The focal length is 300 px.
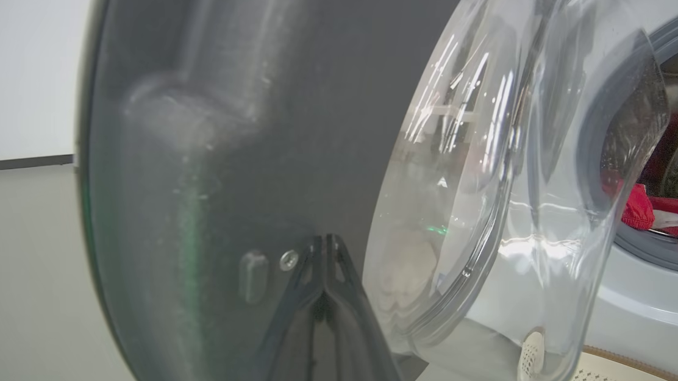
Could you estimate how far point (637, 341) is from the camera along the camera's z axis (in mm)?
425

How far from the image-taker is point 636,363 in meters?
0.42

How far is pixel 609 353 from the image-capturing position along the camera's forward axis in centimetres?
43.8

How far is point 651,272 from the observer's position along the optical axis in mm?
394

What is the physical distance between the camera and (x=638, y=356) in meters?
0.43

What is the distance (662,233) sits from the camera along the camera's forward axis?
412mm

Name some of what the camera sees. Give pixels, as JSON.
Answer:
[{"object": "door", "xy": [216, 161]}]

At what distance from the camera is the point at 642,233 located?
401 mm
